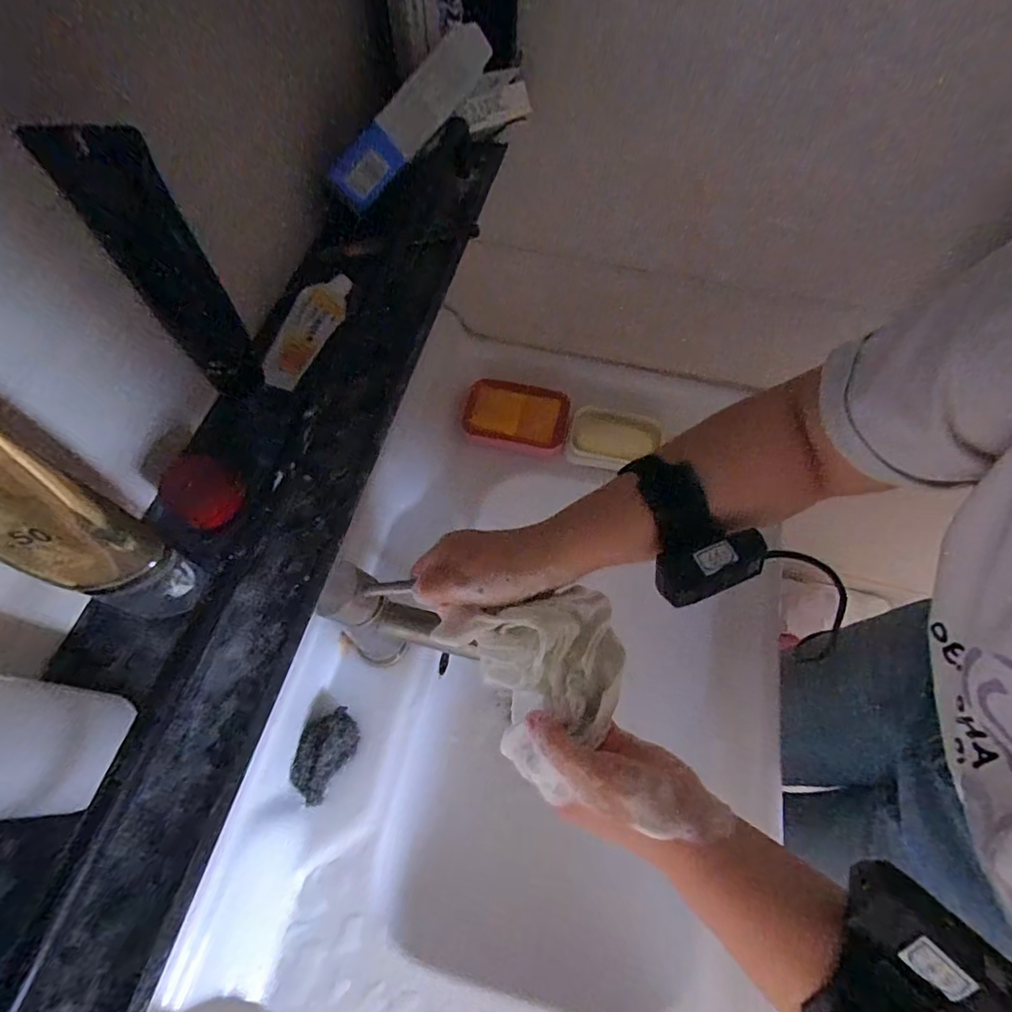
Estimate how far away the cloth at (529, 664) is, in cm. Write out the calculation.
Edge pixels: (442, 637), (619, 638)
True span ≈ 12.5 cm
Span in the image = √((619 - 442)² + (638 - 637)²) = 177 px
Focal length ≈ 510 px
Depth = focal length × true span / span in the image = 510 × 12.5 / 177 = 36.0 cm
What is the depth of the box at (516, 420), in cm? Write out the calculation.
Edge pixels: (464, 404), (568, 425)
True span ≈ 13.3 cm
Span in the image = √((568 - 464)² + (425 - 404)²) = 106 px
Depth = focal length × true span / span in the image = 510 × 13.3 / 106 = 64.0 cm
